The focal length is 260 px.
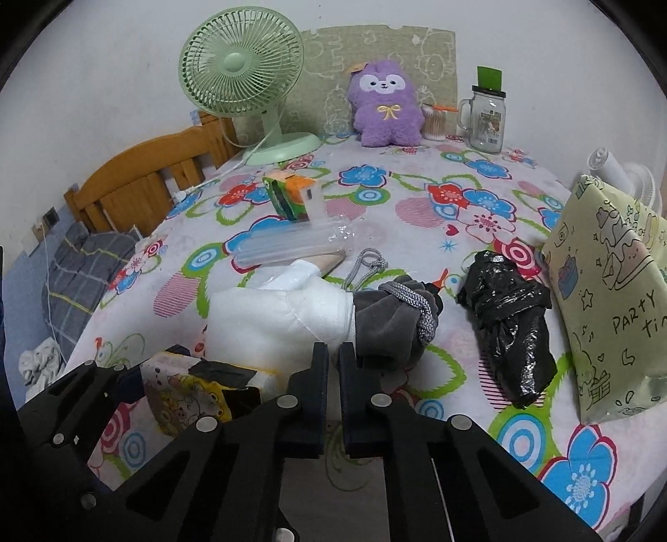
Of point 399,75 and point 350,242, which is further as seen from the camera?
point 399,75

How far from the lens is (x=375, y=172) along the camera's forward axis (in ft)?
1.134

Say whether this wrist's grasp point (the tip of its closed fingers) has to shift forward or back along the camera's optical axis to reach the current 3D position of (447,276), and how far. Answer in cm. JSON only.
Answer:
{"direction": "forward", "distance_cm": 6.3}

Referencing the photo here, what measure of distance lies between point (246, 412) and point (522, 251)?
0.263 meters

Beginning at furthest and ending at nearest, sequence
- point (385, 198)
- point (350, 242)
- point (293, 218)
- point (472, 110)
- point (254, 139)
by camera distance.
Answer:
point (254, 139) > point (472, 110) > point (385, 198) > point (293, 218) > point (350, 242)

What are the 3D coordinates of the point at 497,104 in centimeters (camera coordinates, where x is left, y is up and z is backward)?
(-31.8, 34.7, -32.2)

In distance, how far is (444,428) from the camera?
6.7cm

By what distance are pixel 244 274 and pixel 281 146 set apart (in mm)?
348

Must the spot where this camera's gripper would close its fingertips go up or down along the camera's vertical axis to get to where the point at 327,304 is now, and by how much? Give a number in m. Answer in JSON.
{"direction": "up", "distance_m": 0.027}

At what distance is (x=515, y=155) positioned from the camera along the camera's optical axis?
15.87 inches

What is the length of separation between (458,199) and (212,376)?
306 mm

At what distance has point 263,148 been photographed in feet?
1.508

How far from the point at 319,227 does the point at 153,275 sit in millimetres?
204

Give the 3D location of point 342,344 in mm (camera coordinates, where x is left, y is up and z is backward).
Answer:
(-5, -28, -123)

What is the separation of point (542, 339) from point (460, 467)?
10.9 cm

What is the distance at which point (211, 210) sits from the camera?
33.6 centimetres

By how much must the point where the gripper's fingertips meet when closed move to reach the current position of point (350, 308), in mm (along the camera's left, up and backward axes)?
(-9, 25, -3)

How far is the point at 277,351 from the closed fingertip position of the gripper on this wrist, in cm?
3.0

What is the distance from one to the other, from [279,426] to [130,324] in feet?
0.750

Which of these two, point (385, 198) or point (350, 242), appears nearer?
point (350, 242)

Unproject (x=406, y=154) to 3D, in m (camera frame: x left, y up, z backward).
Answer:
(-0.131, 0.230, -0.395)

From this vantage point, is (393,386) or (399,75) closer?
(393,386)

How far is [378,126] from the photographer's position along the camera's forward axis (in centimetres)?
40.8

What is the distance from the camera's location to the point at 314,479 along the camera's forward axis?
107 millimetres

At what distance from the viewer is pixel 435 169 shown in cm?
33.9

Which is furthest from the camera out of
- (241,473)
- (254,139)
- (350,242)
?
(254,139)

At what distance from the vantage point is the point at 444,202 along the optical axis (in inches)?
10.57
